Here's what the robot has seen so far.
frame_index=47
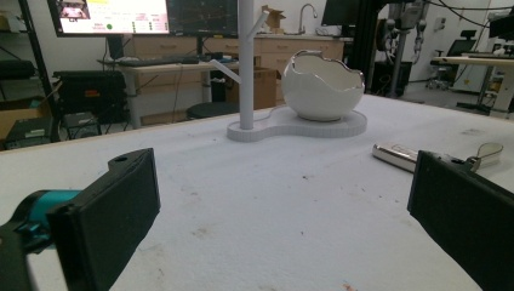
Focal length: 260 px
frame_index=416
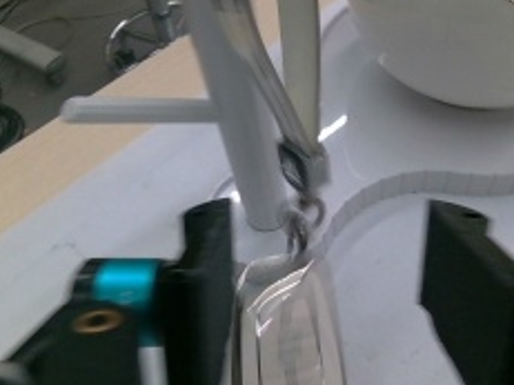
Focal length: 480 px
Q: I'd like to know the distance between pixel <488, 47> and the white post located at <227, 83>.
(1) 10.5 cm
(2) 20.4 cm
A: (1) 10.5 cm
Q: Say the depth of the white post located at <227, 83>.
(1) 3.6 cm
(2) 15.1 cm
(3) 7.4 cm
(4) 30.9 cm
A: (2) 15.1 cm
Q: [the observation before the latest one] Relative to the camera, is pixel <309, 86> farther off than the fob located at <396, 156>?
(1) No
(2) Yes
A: (2) Yes
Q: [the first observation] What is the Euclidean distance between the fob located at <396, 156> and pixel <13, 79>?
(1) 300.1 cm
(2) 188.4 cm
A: (1) 300.1 cm
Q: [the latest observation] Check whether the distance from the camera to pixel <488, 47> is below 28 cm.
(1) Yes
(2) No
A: (1) Yes
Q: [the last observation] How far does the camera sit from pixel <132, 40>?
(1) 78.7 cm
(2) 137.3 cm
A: (2) 137.3 cm
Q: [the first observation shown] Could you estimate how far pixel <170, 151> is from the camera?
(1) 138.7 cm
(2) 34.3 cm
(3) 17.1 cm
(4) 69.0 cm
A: (2) 34.3 cm
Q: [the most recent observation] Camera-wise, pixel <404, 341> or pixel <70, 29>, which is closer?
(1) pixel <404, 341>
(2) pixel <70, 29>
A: (1) pixel <404, 341>
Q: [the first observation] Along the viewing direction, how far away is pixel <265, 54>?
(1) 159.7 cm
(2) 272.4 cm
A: (2) 272.4 cm
